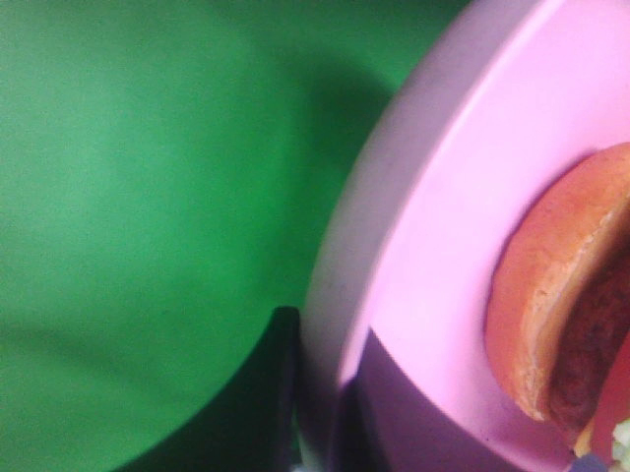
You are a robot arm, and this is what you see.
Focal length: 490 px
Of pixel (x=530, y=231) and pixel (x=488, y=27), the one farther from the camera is pixel (x=530, y=231).
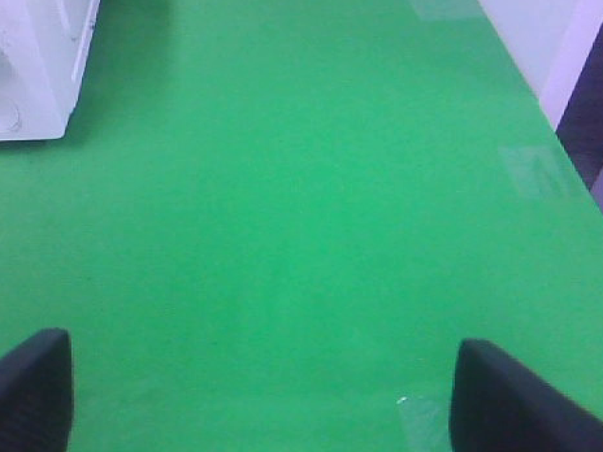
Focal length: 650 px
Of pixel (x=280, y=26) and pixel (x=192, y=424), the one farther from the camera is pixel (x=280, y=26).
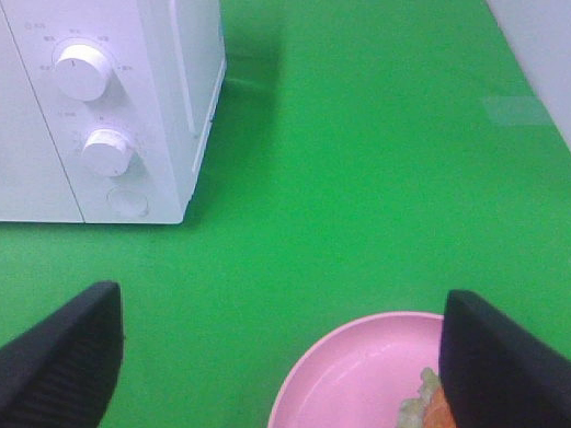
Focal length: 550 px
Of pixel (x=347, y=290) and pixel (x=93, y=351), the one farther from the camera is pixel (x=347, y=290).
